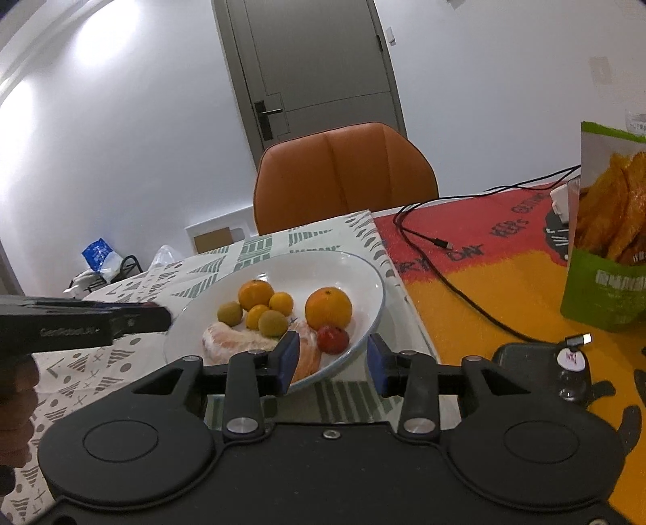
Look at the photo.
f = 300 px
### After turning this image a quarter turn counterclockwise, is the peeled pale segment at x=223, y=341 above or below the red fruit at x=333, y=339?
below

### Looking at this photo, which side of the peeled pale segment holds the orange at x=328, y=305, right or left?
right

